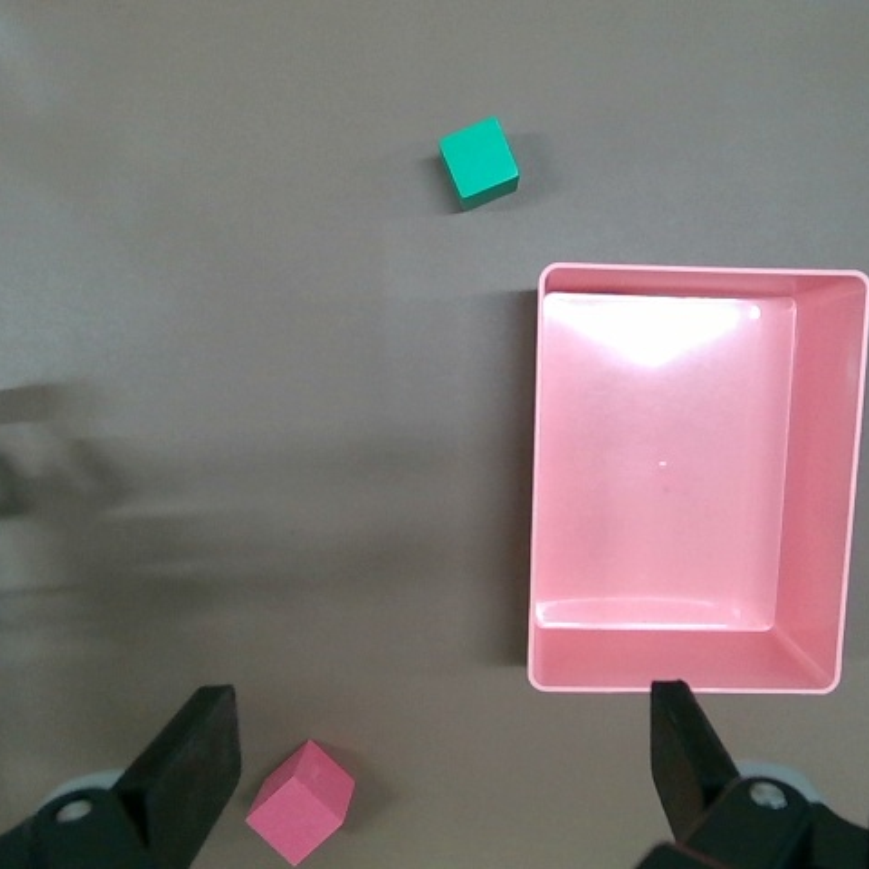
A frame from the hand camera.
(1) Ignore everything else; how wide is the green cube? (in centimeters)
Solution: 5
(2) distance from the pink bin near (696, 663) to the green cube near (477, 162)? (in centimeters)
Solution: 44
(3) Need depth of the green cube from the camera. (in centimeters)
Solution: 55
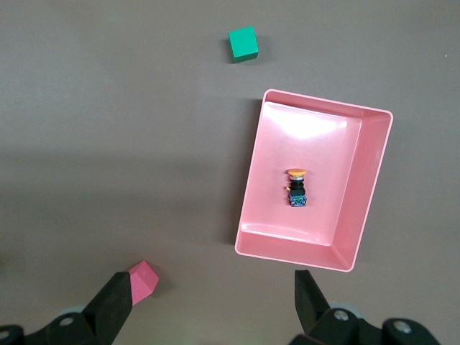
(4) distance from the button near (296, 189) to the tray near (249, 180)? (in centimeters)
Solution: 11
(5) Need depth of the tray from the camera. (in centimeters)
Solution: 58
